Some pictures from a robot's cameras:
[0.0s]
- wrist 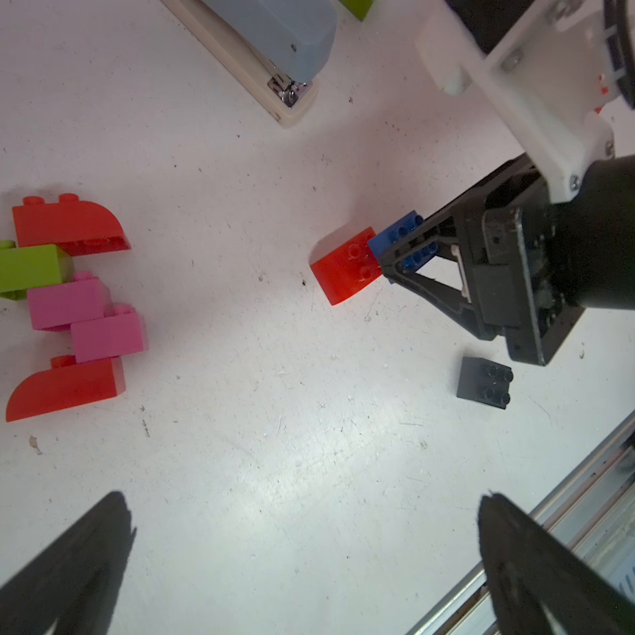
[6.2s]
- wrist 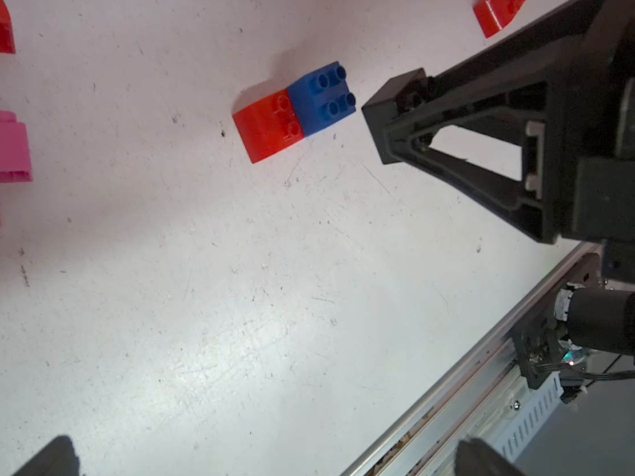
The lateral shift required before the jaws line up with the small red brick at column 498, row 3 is 23 cm right.
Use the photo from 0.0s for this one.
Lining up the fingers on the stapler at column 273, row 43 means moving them 1 cm left and 12 cm up.
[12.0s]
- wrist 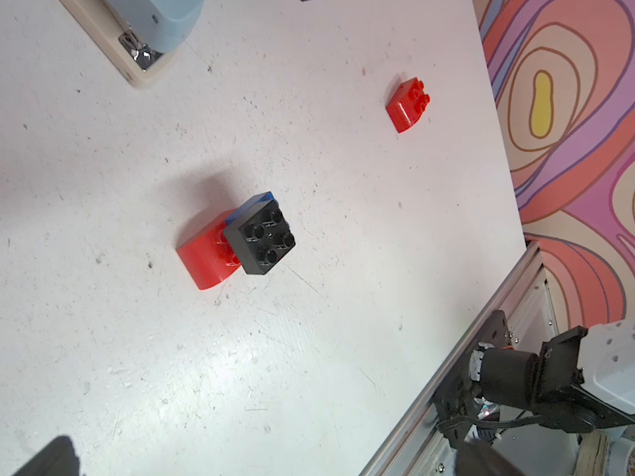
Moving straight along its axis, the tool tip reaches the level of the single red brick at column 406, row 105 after 36 cm.
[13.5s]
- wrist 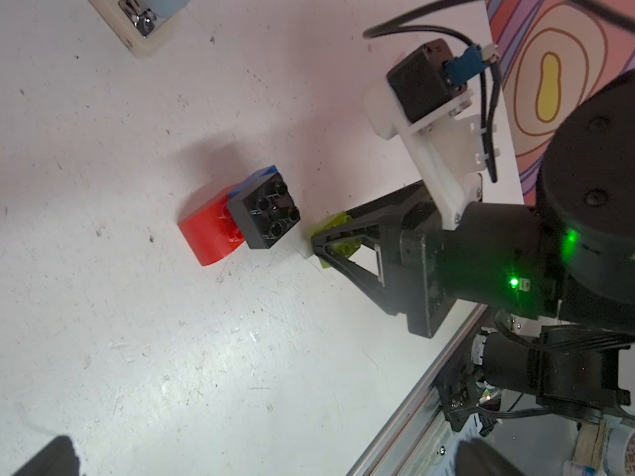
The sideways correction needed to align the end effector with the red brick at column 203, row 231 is 4 cm left.
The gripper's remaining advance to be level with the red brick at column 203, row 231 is 16 cm.
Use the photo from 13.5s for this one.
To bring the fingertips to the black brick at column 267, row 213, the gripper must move 0 cm right, 0 cm up and 14 cm forward.
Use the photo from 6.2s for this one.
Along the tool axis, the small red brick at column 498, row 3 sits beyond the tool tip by 36 cm.
